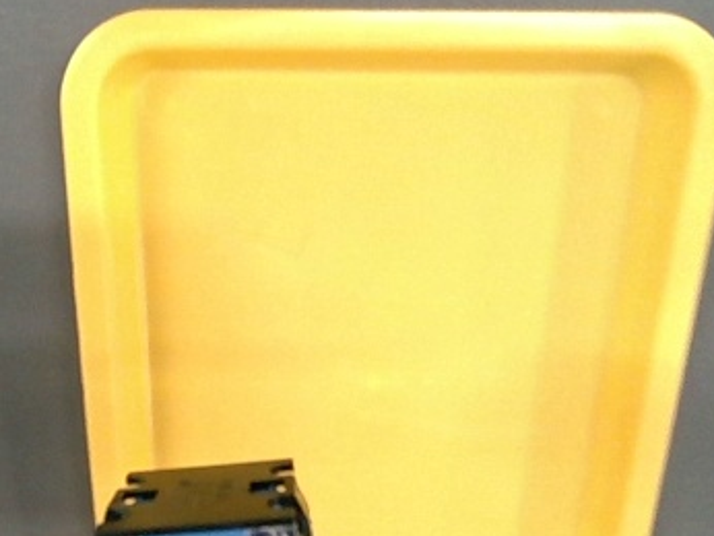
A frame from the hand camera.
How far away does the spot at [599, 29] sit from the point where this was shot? The distance from the camera to the spot at [599, 29] is 33.2 cm.
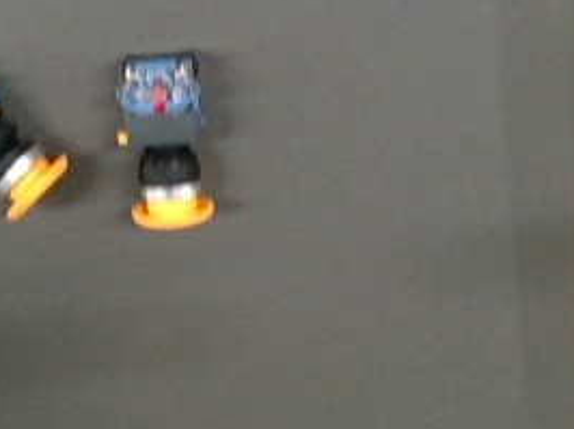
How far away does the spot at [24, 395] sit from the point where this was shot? The distance from the camera to the spot at [24, 395] is 44.6 cm.
